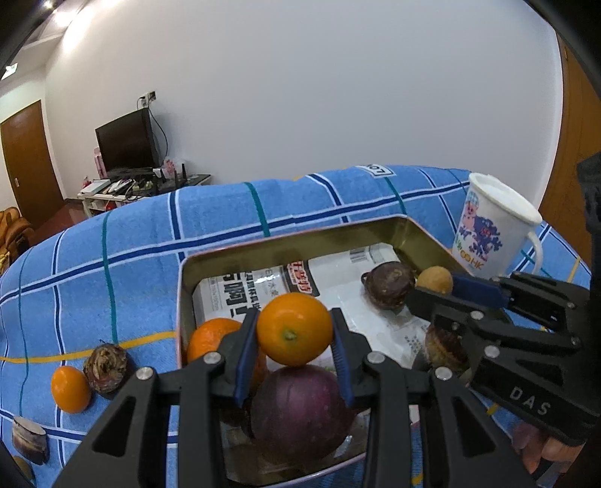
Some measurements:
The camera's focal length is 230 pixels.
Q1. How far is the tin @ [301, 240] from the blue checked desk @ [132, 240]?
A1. approximately 6.0 in

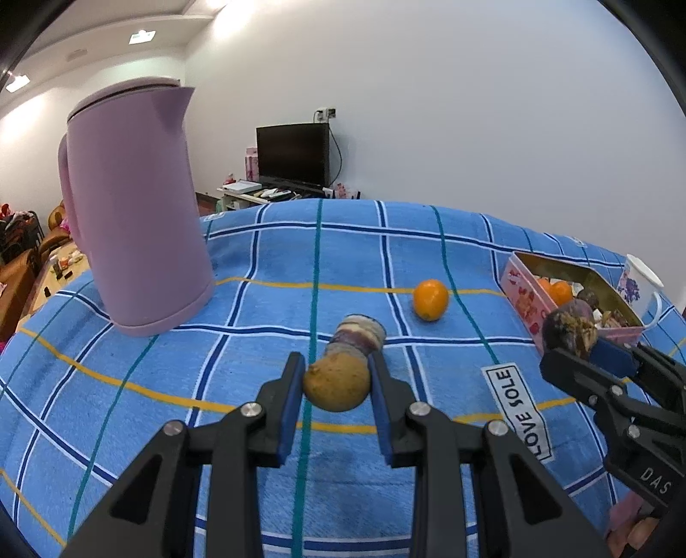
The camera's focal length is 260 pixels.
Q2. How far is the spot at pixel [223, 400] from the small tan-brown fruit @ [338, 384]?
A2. approximately 4.0 in

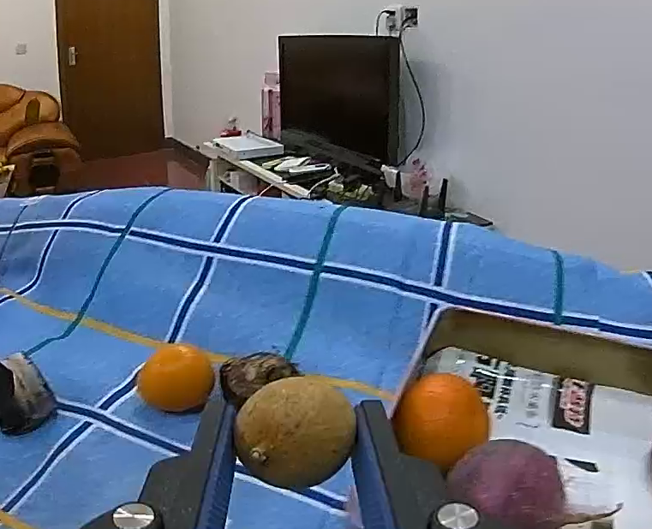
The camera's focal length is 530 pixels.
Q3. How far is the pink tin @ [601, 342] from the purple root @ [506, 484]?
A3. approximately 5.2 in

